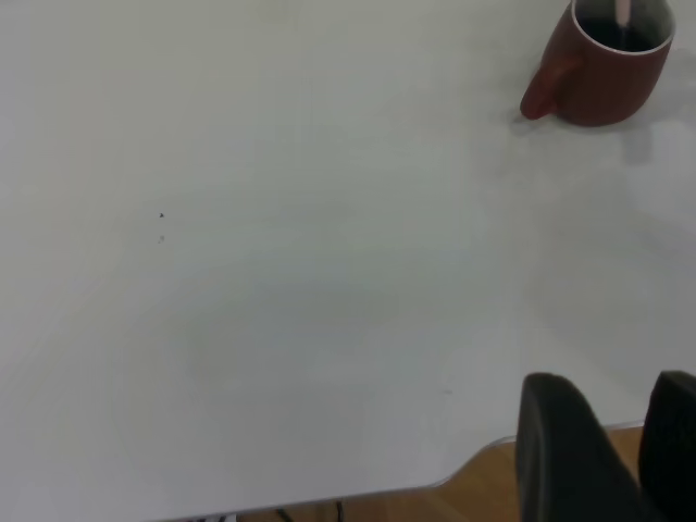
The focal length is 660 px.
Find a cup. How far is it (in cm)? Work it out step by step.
Location: (591, 82)
Opposite edges: (550, 38), (654, 86)
Size in the image = sqrt((654 - 550)^2 + (86 - 38)^2) = 115 px
Real size ≈ 8.8 cm
Distance from the camera = focal length * real size / size in the image = 660 * 8.8 / 115 = 50.5 cm
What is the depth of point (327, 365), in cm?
47.6
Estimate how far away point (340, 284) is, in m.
0.504
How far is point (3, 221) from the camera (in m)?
0.531
